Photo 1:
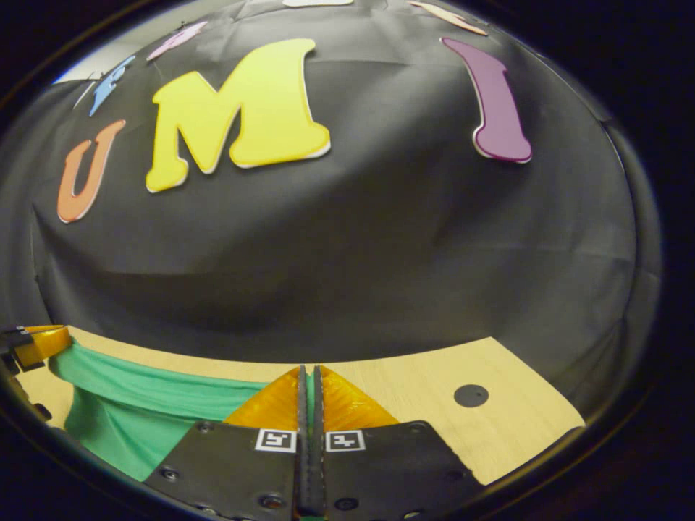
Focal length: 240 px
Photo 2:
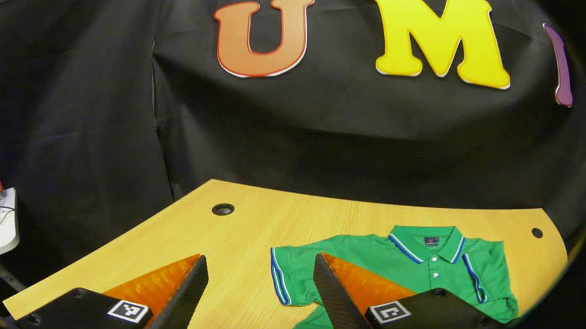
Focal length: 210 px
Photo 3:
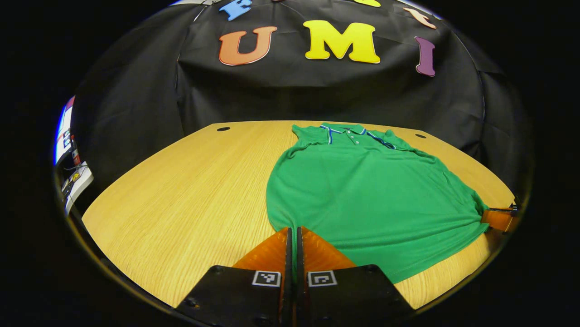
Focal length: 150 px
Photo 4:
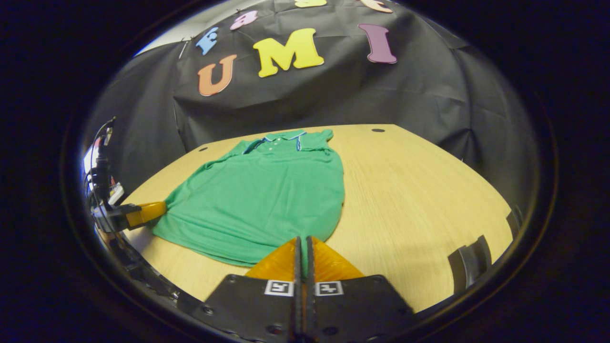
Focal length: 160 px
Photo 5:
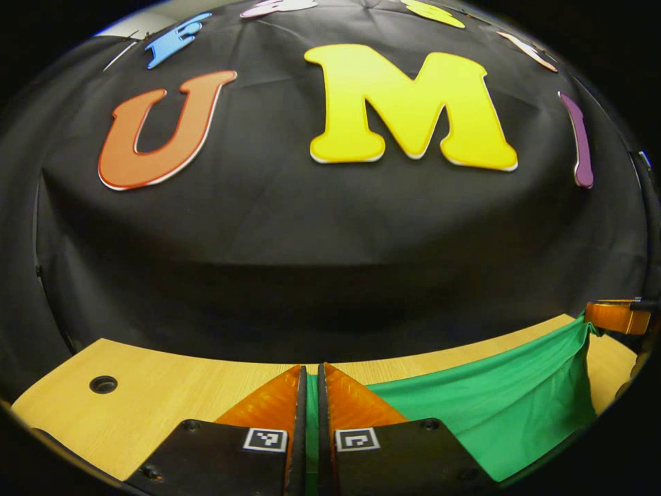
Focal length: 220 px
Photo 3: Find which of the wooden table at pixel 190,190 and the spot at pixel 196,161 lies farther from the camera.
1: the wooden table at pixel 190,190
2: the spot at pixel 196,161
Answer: 2: the spot at pixel 196,161
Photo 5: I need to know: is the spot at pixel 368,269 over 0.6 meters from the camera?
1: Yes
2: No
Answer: 2: No
